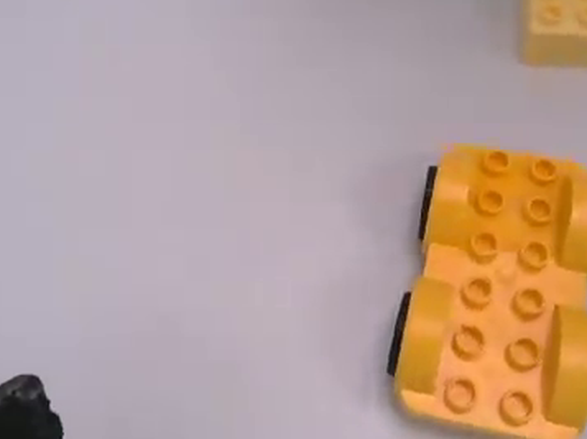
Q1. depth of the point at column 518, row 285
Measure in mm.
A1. 196 millimeters.

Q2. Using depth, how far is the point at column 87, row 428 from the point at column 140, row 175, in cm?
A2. 9.4 centimeters.

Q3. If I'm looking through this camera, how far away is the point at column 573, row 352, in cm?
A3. 17.3 centimeters.

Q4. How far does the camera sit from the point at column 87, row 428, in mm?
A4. 212 millimeters.

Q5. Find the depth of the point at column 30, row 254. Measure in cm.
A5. 24.4 centimeters.

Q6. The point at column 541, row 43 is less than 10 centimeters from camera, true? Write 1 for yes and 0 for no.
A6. 0

